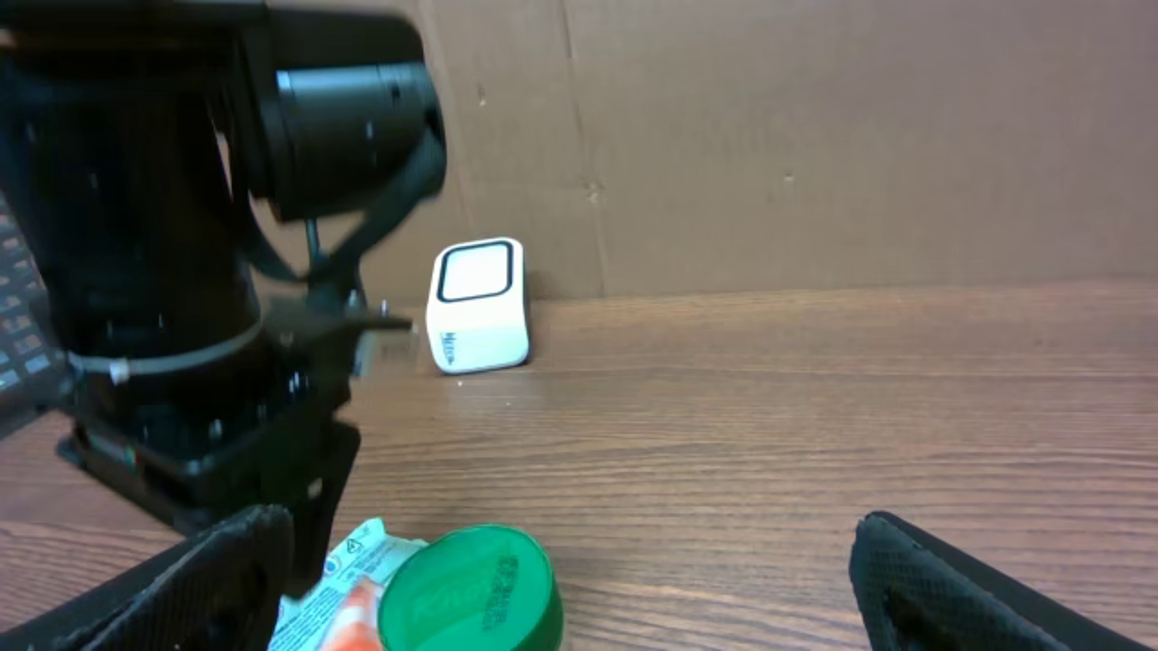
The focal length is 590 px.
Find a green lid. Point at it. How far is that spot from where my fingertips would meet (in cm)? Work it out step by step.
Where the fingertips would meet: pixel (572, 538), depth ≈ 9.5 cm
Green lid: pixel (473, 590), depth ≈ 21.4 cm
Forward = object depth - fingertip depth = 21.4 - 9.5 = 11.9 cm
Right of the fingertips ≈ -3.7 cm
Down from the fingertips ≈ 6.3 cm
Distance = √(forward² + right² + down²) = √(11.9² + (-3.7)² + 6.3²) = 14.0 cm
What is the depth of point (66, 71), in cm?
15.1
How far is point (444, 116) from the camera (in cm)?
61.7
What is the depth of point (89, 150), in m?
0.16
